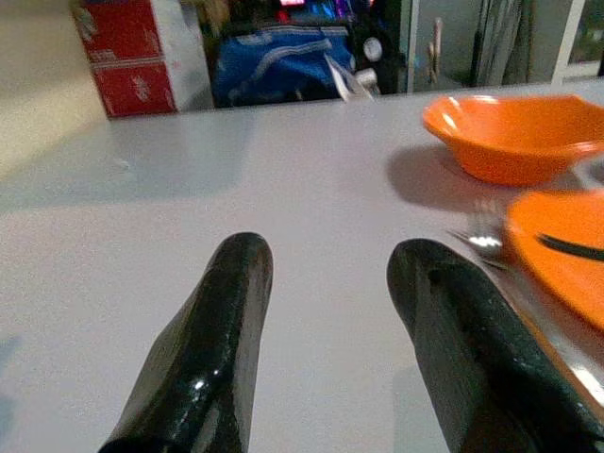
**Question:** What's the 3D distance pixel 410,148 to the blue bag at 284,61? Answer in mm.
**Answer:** About 413 mm.

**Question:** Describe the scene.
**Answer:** Two shiny dark gripper fingers reach over a pale tabletop. On the right are an orange bowl, a fork and another orange item with a dark utensil-like strip across it. Red boxes and a blue bag sit in the blurry background.

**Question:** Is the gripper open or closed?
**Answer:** The gripper is open, with a clear gap between its two dark fingers.

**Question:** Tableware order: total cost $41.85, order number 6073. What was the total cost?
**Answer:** The total cost was $41.85.

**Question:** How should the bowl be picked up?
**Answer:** Grip the bowl gently by its rim and keep it level as you lift.

